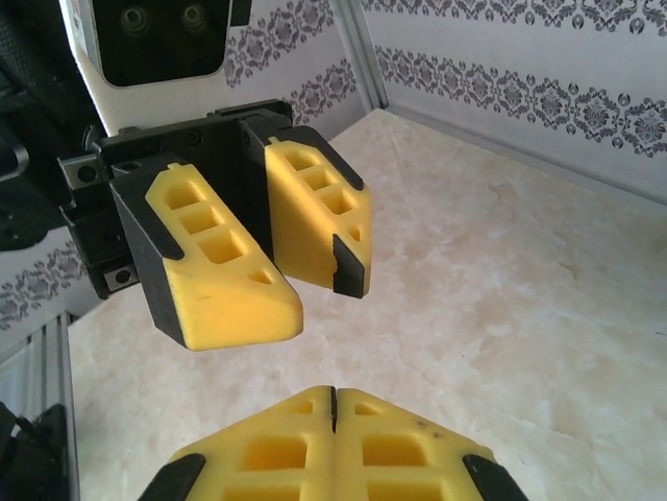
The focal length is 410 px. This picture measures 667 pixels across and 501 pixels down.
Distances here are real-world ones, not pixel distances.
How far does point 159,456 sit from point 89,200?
0.425 m

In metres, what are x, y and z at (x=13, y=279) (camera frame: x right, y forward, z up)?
(-0.532, 0.672, -0.040)

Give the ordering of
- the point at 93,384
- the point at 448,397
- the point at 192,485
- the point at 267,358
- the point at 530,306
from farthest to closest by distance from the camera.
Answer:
the point at 93,384, the point at 267,358, the point at 530,306, the point at 448,397, the point at 192,485

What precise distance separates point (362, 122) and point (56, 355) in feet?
2.220

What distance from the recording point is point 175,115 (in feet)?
0.531

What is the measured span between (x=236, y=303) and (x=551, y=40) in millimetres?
521

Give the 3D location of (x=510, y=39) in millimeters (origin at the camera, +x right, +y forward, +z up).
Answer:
(223, 514, 273)

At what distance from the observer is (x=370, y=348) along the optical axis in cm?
46.6

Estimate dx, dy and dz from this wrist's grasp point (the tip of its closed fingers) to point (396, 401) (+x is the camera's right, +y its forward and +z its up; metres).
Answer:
(0.063, 0.322, -0.113)

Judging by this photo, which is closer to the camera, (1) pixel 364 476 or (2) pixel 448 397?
(1) pixel 364 476

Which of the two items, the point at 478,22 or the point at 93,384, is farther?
the point at 93,384

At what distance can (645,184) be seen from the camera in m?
0.479

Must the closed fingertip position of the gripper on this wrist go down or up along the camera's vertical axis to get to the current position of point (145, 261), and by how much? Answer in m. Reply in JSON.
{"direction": "up", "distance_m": 0.033}

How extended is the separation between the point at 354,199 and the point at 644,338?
14.53 inches

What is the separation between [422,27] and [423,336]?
0.478m

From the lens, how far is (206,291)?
11.3 centimetres

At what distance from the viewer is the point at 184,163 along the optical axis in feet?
0.456

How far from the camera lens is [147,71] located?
14.0 cm

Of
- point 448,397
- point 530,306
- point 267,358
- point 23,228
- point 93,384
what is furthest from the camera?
point 93,384

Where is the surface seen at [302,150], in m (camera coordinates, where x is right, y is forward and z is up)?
(-0.012, 0.153, 0.039)

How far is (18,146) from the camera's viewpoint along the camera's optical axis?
183mm

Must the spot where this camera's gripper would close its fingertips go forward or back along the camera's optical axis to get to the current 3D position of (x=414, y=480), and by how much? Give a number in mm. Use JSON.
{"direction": "back", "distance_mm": 36}

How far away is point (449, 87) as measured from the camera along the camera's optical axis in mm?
666

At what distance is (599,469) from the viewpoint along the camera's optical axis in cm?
32.0

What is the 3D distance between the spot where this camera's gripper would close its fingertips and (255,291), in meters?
0.039

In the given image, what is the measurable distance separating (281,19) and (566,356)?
0.663m

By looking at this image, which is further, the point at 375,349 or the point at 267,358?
the point at 267,358
